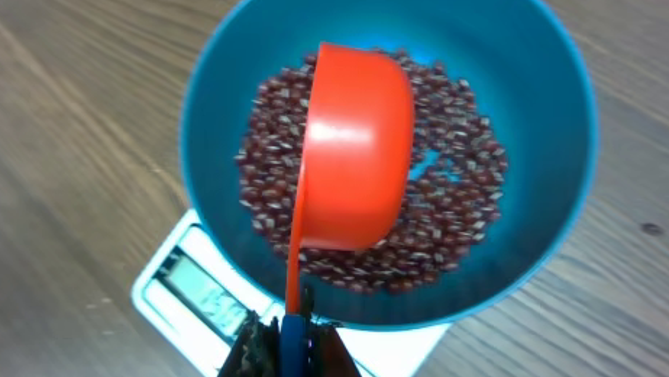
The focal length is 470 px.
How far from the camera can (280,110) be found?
0.813ft

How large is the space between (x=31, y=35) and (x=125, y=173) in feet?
0.487

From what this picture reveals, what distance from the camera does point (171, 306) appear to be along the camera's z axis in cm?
27.0

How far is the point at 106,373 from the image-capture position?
0.920ft

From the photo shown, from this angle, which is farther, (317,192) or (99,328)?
(99,328)

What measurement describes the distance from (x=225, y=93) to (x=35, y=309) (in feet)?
0.656

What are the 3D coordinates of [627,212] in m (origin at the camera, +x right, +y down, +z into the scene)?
(0.165, 0.013, 0.276)

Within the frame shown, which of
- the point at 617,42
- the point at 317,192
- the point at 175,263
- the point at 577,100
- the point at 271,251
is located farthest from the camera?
the point at 617,42

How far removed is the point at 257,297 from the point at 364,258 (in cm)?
7.4

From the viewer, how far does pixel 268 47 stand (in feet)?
0.787

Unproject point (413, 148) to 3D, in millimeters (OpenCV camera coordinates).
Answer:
(41, -21, 250)

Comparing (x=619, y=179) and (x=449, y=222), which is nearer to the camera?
(x=449, y=222)

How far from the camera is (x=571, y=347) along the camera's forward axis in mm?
262

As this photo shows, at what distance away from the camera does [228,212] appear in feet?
0.705

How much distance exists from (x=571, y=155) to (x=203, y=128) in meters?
0.157

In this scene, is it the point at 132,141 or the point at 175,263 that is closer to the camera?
the point at 175,263

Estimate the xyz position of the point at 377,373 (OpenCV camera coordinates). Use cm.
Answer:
(2.2, 9.5, 24.6)

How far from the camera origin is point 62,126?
0.324 meters

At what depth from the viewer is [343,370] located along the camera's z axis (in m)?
0.071

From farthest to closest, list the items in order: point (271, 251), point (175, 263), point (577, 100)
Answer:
point (175, 263), point (271, 251), point (577, 100)

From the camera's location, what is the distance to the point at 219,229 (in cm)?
19.8

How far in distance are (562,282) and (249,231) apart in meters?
0.176

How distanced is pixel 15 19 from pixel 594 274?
444 millimetres
